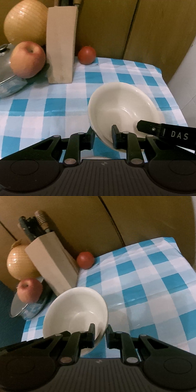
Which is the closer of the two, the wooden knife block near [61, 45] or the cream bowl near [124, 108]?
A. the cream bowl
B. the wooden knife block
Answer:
A.
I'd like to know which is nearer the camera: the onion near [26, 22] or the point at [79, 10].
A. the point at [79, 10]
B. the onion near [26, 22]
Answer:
B.
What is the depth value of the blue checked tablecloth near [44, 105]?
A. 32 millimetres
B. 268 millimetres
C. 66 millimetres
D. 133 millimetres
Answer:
B.
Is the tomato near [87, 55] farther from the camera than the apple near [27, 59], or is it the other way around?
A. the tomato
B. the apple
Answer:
A.
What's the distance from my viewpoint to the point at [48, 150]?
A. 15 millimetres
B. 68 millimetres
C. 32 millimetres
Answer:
B.
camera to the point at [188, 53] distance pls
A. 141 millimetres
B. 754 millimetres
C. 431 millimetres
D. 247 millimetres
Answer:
C.
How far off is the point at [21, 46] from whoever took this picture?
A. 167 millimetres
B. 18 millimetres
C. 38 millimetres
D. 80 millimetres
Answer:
A.
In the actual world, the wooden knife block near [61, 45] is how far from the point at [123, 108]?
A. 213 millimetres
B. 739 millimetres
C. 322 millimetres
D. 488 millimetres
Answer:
A.
